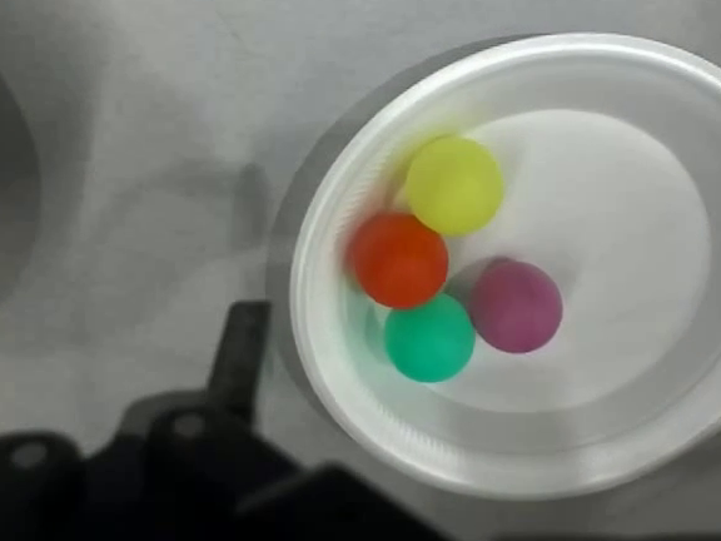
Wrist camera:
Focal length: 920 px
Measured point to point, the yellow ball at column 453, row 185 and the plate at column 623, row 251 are 10 centimeters apart.
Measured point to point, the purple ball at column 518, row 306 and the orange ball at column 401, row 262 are 5 centimeters apart.
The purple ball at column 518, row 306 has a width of 4 centimeters.
